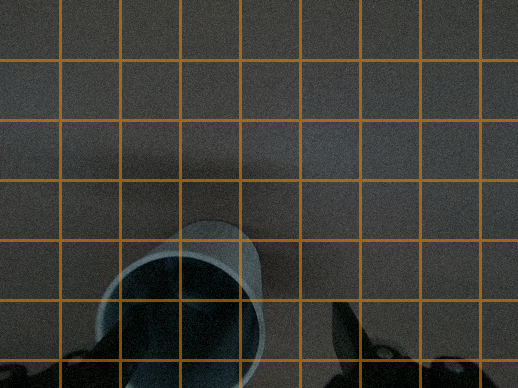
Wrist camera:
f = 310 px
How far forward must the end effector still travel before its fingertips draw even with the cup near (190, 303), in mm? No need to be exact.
59 mm
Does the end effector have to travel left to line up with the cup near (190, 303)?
yes
